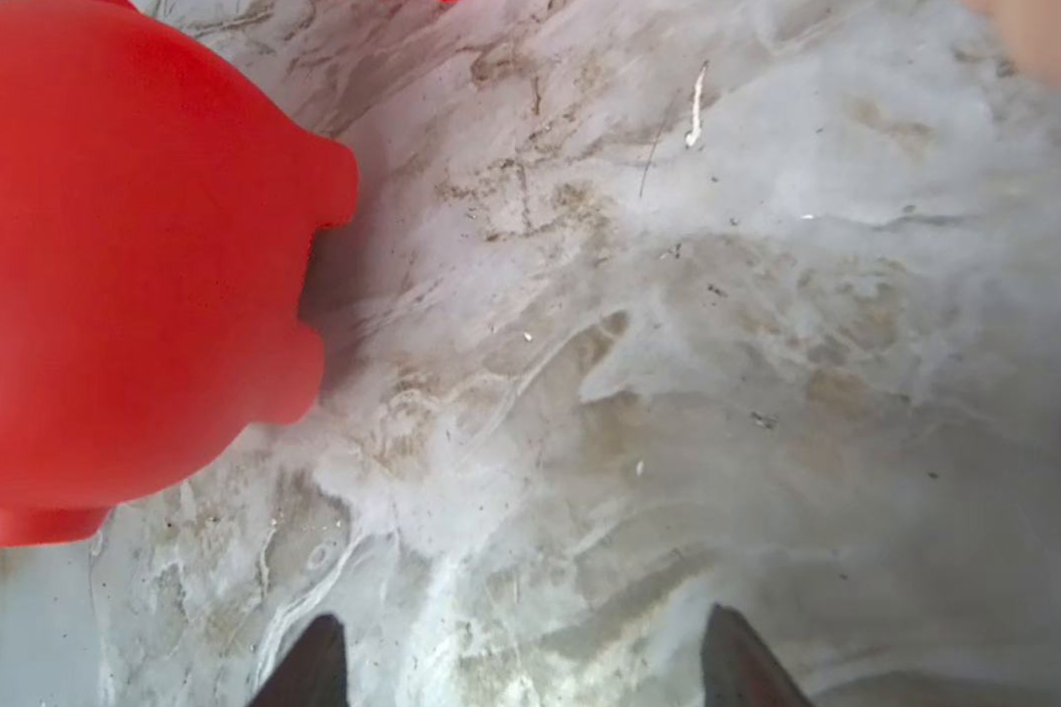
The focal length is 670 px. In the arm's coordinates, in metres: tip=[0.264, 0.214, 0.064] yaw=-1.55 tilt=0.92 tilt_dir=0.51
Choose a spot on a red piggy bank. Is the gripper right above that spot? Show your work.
Red piggy bank: at (23, 305)
Where the gripper would land: (661, 606)
Gap right in the picture ≈ -0.079 m
Gap up in the picture ≈ 0.048 m
Picture right, in the arm's axes = (cos(yaw), sin(yaw)) = (cos(-1.55), sin(-1.55)) = (0.021, -1.000)
Picture up, in the arm's axes = (-sin(yaw), cos(yaw)) = (1.000, 0.021)
Move = gap right × picture right + gap up × picture up = -0.079 × (0.021, -1.000) + 0.048 × (1.000, 0.021) = (0.046, 0.080) m
Target = tip + move = (0.264, 0.214) + (0.046, 0.080) = (0.310, 0.294) m
Length of the move = √(0.046² + 0.080²) = 0.092 m
Lined up (within 0.02 m)? 0.092 ≥ 0.02, so no
